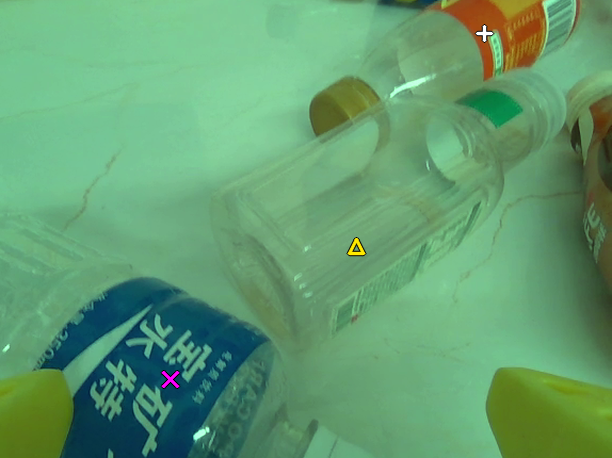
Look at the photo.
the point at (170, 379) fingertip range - 1.0 inches.
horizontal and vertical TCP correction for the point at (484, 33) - Right by 3.9 inches, up by 2.9 inches.
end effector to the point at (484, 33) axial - 5.9 inches.
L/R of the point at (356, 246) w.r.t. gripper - Right.
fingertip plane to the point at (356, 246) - 2.0 inches.
